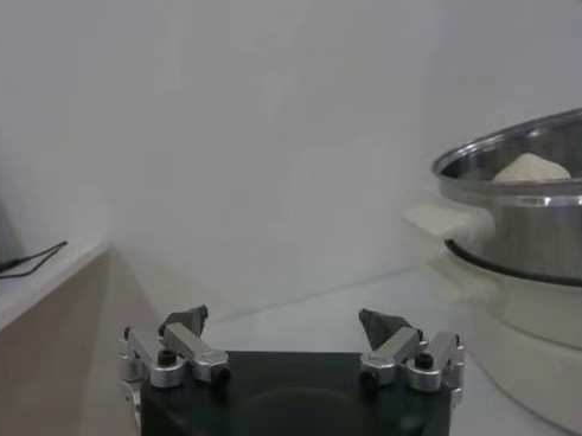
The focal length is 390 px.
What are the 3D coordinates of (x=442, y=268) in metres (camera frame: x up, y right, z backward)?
(-0.048, 0.143, -0.377)

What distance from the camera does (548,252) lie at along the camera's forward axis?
0.908 ft

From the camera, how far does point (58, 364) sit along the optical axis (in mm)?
727

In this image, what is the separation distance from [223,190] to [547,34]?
1.763ft

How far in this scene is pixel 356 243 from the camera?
0.670 m

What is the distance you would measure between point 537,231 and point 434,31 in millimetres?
421

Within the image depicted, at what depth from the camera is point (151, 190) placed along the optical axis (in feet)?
2.110

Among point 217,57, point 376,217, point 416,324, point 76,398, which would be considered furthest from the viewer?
point 76,398

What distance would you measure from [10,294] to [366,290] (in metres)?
0.518

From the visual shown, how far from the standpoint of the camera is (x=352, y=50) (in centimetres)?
59.1

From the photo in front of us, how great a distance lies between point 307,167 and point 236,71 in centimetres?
18.6

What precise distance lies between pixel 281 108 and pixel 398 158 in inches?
8.00

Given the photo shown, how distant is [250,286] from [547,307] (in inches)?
18.75

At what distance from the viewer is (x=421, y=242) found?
67.0 centimetres

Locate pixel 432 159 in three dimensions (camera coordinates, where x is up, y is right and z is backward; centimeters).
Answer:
(9.4, 22.4, -63.5)

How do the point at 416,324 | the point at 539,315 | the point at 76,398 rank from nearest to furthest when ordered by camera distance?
the point at 539,315, the point at 416,324, the point at 76,398

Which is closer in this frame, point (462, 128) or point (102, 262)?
point (462, 128)

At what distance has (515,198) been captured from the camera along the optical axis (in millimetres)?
279

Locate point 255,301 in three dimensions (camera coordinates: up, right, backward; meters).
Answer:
(-0.149, -0.065, -0.696)

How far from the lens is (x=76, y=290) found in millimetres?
688

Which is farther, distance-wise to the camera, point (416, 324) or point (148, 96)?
point (148, 96)

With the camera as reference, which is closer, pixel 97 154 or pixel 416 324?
pixel 416 324

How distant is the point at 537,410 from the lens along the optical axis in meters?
0.344
